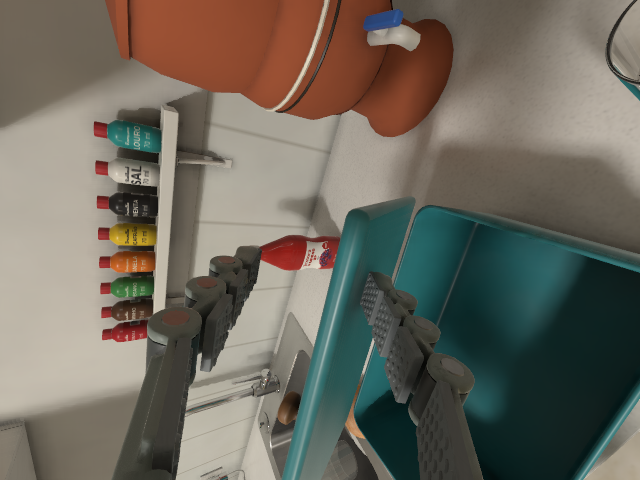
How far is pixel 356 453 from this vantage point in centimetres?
81.9

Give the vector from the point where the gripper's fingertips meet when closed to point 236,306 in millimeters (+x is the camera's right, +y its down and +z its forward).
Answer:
(-32, 1, -31)

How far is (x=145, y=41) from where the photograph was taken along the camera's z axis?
259 millimetres

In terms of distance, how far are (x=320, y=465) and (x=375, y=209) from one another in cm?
25.8

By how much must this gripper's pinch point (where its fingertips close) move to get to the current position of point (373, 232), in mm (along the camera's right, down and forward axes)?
(31, -31, -8)

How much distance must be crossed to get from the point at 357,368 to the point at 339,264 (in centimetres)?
20.4

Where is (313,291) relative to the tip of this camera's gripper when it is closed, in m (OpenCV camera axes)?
(-0.013, 0.109, 0.573)

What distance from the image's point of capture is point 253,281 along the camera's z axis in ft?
0.488

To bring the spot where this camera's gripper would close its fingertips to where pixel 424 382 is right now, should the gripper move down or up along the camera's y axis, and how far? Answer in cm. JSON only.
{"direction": "down", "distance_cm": 2.2}

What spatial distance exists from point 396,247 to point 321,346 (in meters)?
0.150

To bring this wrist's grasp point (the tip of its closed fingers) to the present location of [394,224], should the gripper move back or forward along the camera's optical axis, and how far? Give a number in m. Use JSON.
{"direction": "forward", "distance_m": 0.053}

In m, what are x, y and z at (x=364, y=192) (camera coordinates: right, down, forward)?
(0.092, -0.099, 0.564)

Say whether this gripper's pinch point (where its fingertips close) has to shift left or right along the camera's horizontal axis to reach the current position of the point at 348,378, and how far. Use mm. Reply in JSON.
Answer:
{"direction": "right", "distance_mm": 29}

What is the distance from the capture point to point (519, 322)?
1.077 feet

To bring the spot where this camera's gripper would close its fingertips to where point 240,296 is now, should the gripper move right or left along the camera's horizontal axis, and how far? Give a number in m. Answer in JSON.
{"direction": "left", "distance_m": 0.031}

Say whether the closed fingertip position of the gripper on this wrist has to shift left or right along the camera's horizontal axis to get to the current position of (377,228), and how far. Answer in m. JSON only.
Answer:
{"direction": "right", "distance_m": 0.035}

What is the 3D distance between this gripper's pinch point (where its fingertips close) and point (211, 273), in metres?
0.052

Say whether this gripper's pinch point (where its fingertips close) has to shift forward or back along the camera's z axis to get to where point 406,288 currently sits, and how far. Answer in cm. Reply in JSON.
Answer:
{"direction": "forward", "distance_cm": 19.7}

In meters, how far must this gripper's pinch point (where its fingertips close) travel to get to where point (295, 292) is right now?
0.670

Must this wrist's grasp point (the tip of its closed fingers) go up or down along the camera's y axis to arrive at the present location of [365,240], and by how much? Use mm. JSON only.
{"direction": "up", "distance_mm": 27}
